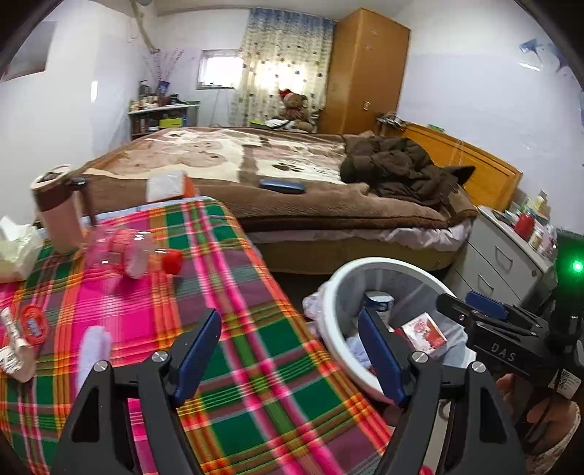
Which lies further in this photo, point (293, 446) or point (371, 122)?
point (371, 122)

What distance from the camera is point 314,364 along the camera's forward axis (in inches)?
7.74

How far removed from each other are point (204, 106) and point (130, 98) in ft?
2.93

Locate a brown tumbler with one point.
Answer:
(58,212)

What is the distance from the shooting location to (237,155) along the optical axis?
948mm

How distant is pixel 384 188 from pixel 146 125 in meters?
2.38

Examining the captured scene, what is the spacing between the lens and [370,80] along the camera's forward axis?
148.0 centimetres

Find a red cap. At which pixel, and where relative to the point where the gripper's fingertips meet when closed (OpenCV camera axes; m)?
[172, 262], offset (-0.130, -0.025, 0.099)

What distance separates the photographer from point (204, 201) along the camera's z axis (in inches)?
15.72

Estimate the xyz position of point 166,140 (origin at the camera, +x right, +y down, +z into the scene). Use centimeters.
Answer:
(-72.6, -67.1, 108.0)

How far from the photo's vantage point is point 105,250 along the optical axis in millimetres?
204

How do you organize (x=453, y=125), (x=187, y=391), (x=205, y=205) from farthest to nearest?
(x=453, y=125), (x=205, y=205), (x=187, y=391)

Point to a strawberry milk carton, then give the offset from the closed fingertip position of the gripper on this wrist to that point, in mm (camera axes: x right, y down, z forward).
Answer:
[425,331], offset (215, 87, 159)

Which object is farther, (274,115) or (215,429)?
(274,115)

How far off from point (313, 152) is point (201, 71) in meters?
1.92

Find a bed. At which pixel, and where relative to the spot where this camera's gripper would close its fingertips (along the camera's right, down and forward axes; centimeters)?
[286,210], offset (-0.5, -14.5, 44.7)

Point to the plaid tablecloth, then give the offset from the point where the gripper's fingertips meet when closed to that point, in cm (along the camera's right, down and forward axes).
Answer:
(256, 365), offset (-3.0, 6.9, 5.8)

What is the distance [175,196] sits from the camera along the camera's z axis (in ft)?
1.34

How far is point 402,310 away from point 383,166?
2.050ft

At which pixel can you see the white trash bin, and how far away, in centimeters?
[365, 265], 33.4 centimeters

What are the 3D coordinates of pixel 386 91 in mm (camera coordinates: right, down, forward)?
(910, -1495, 1550)

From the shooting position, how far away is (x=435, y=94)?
114.2 centimetres

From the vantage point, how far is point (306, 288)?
2.242 feet
